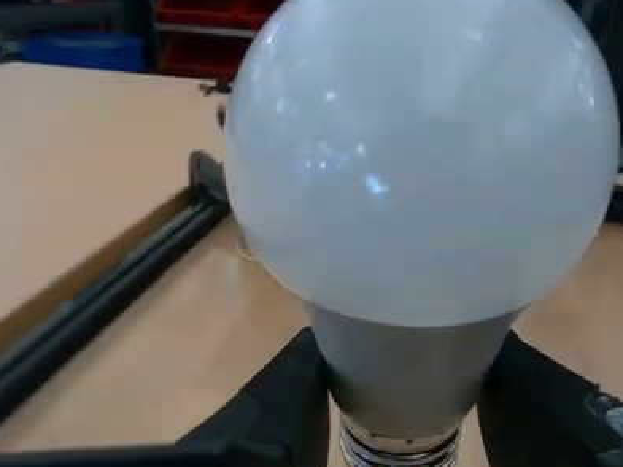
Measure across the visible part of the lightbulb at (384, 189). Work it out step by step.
Actual span ≈ 4.9 cm
Opposite edges: (233, 97), (549, 290)
Apparent span = √((549 − 233)² + (290 − 97)²) = 370 px
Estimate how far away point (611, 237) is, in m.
0.53
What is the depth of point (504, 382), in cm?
8.5
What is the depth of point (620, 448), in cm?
5.9
